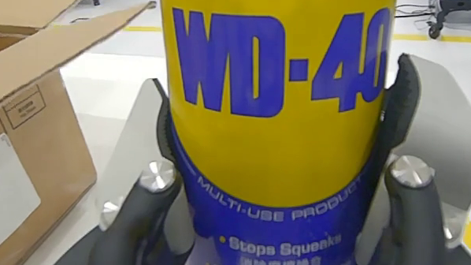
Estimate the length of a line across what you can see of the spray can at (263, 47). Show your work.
Real span ≈ 5.5 cm
Endpoints: (166, 54), (390, 38)
Span in pixels = √((390 - 166)² + (54 - 38)²) = 225 px
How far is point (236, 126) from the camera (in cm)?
8.7
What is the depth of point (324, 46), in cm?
8.1
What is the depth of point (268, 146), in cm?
8.7
